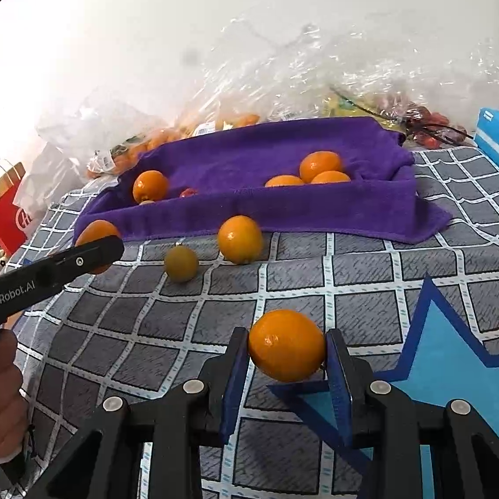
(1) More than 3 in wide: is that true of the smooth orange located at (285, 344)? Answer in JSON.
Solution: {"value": false}
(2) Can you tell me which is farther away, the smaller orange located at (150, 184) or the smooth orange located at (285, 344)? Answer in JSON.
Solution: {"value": "smaller orange"}
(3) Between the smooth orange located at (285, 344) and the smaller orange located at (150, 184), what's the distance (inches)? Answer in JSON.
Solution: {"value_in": 9.9}
